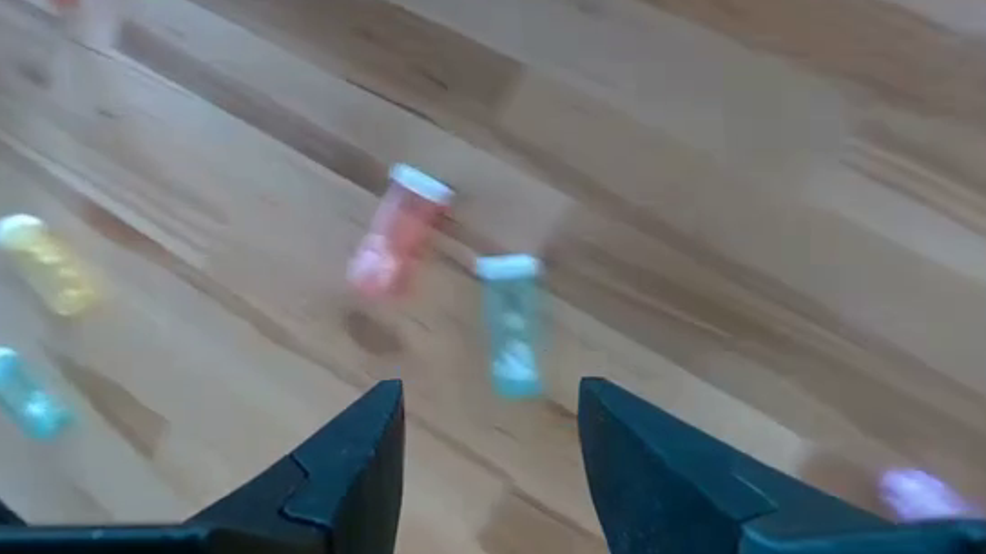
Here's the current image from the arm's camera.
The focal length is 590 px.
Suppose the robot is aiming for the pink bottle @ (x=419, y=198) but is positioned above the yellow-orange bottle @ (x=48, y=265) by mistake. To fix this, should it move left or right?
right

To drag the yellow-orange bottle @ (x=48, y=265) away from the pink bottle @ (x=419, y=198), should I pull it leftward in the picture?
yes

